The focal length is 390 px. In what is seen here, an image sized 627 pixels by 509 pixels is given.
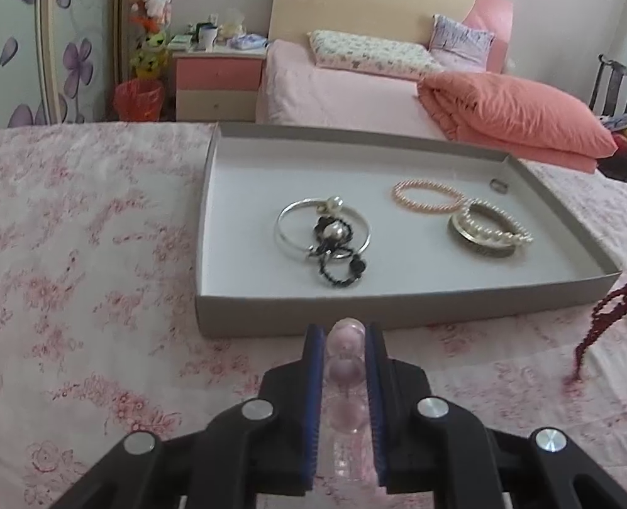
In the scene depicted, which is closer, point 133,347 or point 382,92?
point 133,347

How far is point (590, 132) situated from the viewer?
1.116 meters

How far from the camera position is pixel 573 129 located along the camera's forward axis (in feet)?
3.642

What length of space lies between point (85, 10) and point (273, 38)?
41.02 inches

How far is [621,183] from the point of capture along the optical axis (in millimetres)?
520

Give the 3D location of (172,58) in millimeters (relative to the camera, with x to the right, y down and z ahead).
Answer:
(-742, -988, 1698)

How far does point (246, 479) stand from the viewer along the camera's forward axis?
0.193ft

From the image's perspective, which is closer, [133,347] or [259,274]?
[133,347]

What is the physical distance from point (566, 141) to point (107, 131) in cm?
138.0

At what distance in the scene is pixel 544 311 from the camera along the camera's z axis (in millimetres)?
255

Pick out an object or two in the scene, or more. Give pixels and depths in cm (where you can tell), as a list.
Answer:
- silver bangle [296, 227]
- nightstand [217, 83]: 175.8 cm
- small ring [499, 186]
- white pearl bracelet [504, 224]
- shallow grey cardboard tray [321, 318]
- pink pearl bracelet [428, 197]

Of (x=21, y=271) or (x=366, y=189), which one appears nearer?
(x=21, y=271)

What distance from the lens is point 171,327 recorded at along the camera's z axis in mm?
208

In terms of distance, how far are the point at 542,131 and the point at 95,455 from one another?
1396 mm

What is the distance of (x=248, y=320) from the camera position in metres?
0.199

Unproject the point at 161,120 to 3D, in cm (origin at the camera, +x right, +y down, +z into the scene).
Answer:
(-84.8, -72.8, 192.8)

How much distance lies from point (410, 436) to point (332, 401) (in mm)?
52

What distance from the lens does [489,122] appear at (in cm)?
108.3
